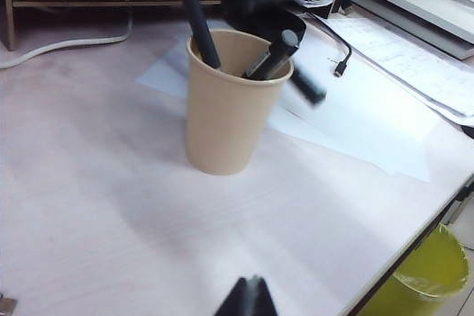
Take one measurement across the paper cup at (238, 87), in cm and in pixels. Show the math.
Actual span ≈ 10.6 cm
Opposite edges: (237, 171), (240, 32)
Apparent span = √((240 - 237)² + (171 - 32)²) = 139 px
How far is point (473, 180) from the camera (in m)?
0.47
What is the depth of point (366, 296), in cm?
28.1
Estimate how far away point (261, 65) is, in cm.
25.5
